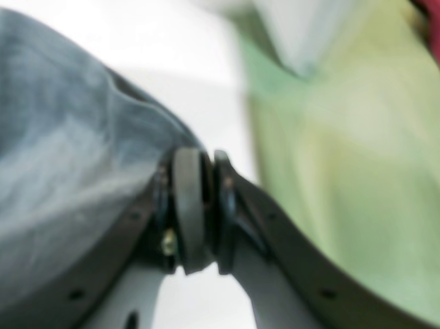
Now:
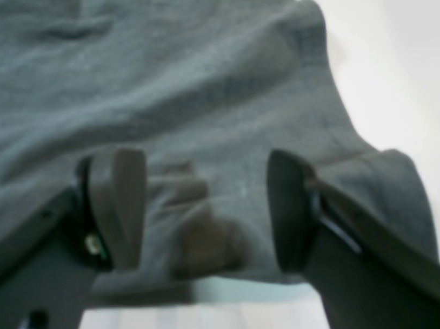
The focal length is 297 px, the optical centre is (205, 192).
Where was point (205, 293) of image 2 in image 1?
out of view
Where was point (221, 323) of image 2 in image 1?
out of view
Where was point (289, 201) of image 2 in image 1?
on the gripper
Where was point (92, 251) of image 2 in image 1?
on the gripper
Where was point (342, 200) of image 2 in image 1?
on the gripper
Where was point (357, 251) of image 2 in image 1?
on the gripper
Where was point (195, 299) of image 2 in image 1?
out of view
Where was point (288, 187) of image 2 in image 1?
on the gripper
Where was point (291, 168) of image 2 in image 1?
on the gripper
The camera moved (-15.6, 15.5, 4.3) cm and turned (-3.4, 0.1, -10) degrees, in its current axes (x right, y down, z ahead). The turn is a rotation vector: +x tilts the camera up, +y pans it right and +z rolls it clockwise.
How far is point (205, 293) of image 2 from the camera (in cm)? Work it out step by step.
Match in image 1: out of view, so can't triangulate
Depth ≈ 14.5 cm
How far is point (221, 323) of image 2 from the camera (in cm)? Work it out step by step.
Match in image 1: out of view, so can't triangulate
Depth ≈ 14.2 cm
